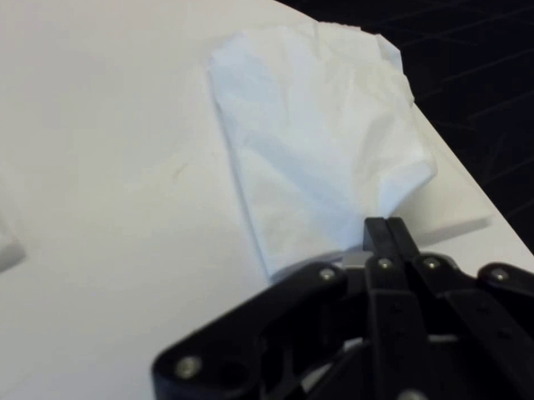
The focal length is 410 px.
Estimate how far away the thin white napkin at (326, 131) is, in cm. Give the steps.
Real size: about 8.8 cm
Edges: (231, 161), (414, 104)
Size in pixels = sqrt((414 - 231)^2 + (161 - 104)^2) = 192 px
Distance from the camera = focal length * real size / size in pixels = 410 * 8.8 / 192 = 18.8 cm
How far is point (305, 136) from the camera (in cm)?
17.9
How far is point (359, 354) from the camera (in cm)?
9.1
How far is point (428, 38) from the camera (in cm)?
149.4
